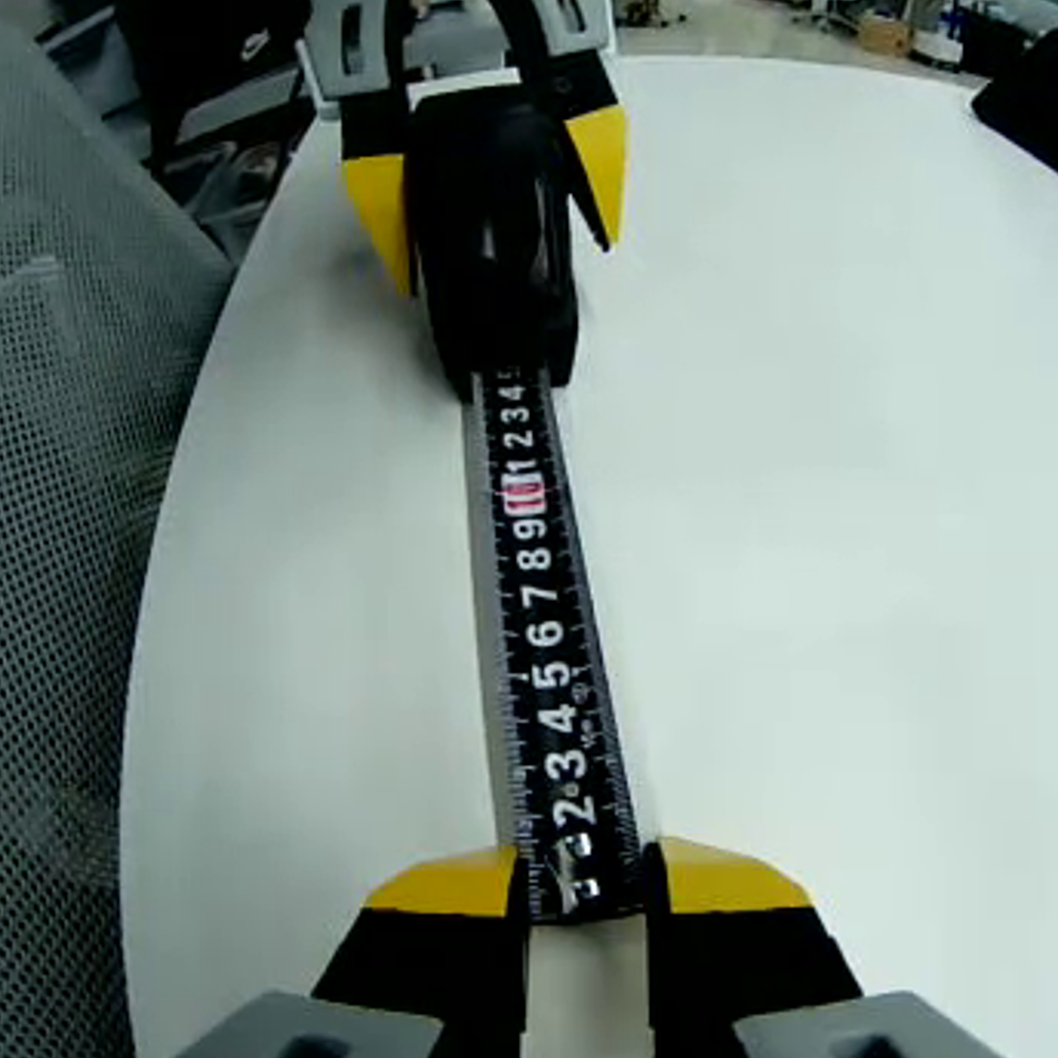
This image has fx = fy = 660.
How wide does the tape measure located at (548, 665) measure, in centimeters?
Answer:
2.5 cm.
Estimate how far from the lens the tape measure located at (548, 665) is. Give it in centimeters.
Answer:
14.1 cm.
